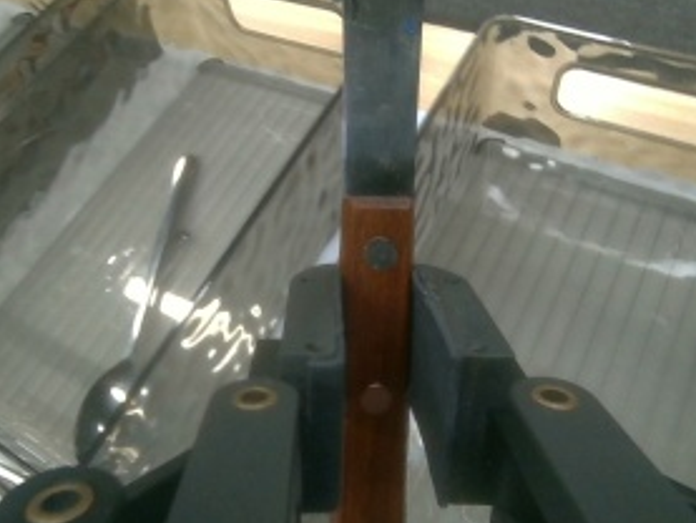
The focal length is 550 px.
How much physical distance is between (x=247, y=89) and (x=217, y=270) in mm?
193

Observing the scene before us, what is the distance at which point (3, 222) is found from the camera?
0.983 feet

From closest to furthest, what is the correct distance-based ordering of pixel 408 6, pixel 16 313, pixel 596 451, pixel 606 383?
pixel 596 451 < pixel 408 6 < pixel 606 383 < pixel 16 313

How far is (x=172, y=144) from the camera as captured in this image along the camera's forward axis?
336 millimetres

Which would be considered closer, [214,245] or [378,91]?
[378,91]

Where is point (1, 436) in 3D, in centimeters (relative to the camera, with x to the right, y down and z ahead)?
(-16.5, 8.3, 25.1)

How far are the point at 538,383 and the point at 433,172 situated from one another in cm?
19.5

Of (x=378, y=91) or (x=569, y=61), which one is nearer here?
(x=378, y=91)

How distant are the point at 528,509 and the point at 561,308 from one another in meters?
0.207

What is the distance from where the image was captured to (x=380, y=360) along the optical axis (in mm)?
88

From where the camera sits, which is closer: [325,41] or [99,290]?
[99,290]

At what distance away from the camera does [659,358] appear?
240 millimetres

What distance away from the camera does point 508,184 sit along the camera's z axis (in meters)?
0.293

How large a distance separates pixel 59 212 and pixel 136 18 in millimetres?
132

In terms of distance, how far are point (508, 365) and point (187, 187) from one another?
0.278 meters

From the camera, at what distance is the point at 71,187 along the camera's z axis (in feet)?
1.030

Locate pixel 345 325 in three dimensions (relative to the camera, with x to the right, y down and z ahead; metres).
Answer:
(0.000, 0.010, 0.087)

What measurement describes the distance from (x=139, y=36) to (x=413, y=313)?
0.328 metres

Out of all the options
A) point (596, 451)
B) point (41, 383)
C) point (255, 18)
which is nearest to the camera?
point (596, 451)

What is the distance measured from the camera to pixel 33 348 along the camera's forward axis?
276 mm

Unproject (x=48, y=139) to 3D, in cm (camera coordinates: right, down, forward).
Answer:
(-17.3, -7.1, 30.9)

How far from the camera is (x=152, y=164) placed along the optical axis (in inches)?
12.98

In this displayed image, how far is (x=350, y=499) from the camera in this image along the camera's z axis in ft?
0.287
